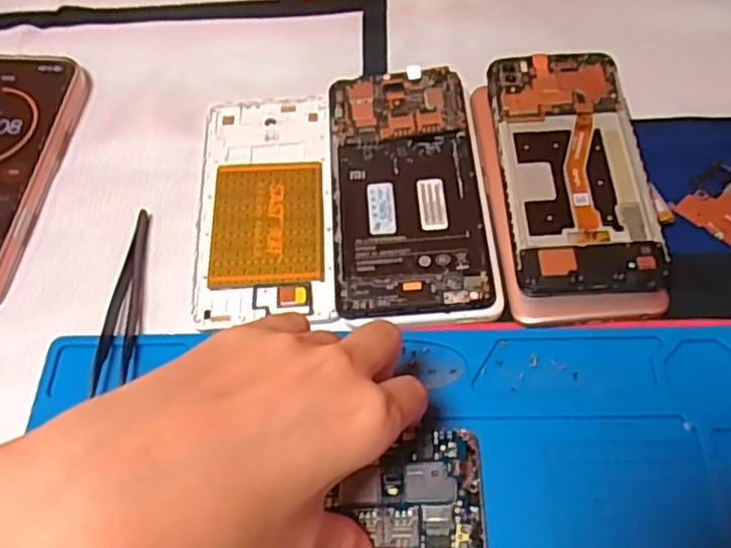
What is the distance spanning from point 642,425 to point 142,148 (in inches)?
11.59

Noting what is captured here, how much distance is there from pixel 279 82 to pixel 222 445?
268 mm

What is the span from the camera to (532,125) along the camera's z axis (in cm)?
36.5

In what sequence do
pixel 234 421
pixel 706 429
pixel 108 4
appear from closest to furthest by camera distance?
pixel 234 421 < pixel 706 429 < pixel 108 4

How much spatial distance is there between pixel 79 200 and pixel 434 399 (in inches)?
8.56

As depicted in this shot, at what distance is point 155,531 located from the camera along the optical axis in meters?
0.17

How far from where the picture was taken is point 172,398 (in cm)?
19.2

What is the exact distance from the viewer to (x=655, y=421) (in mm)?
290

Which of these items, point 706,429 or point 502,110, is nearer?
point 706,429

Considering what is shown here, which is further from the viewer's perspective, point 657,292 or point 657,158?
point 657,158

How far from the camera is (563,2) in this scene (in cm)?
42.8

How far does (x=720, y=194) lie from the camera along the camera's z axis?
349mm

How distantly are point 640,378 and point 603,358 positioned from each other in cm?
1.7

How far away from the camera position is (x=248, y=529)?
18.8 centimetres

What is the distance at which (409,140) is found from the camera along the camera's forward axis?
1.199ft

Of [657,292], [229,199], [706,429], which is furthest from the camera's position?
[229,199]

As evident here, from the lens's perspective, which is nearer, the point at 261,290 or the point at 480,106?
the point at 261,290

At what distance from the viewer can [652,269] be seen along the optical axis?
311 mm

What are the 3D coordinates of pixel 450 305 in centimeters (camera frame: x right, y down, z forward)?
(3.9, 1.4, 31.5)

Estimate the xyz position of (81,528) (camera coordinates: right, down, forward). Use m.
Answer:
(-0.064, 0.058, 0.160)

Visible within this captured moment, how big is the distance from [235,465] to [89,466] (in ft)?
0.12

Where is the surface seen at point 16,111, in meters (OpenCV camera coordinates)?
(-0.193, -0.090, 0.395)

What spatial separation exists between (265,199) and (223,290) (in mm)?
55
